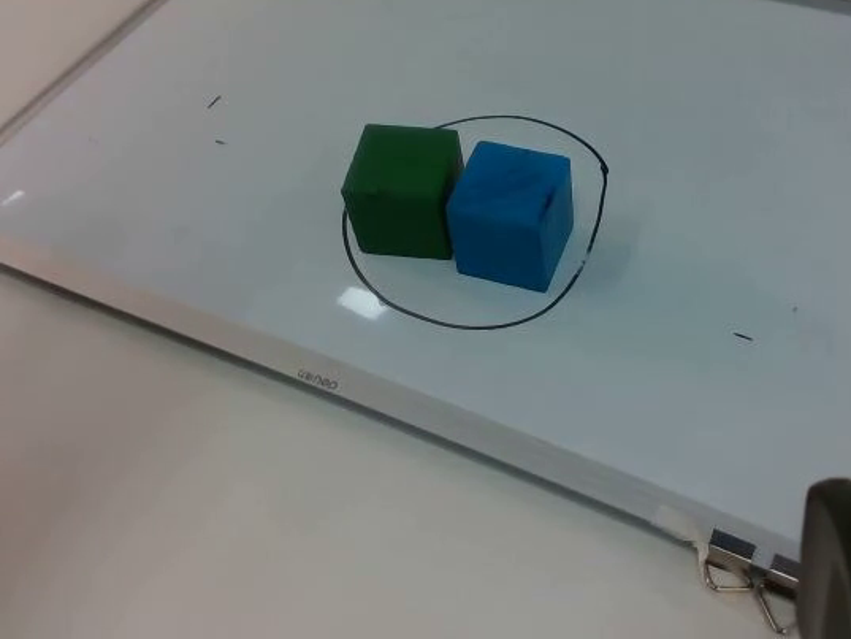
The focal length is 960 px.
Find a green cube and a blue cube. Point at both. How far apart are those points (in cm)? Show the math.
Green cube: at (406, 167), depth ≈ 48.3 cm
Blue cube: at (512, 202), depth ≈ 45.9 cm
Difference in the image plane ≈ 5.7 cm
Depth difference = 48.3 - 45.9 = 2.4 cm
Total distance = sqrt(difference in the image plane^2 + depth difference^2) = sqrt(5.7^2 + 2.4^2) = 6.2 cm
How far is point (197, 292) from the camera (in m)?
0.512
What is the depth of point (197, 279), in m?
0.517
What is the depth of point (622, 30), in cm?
62.6
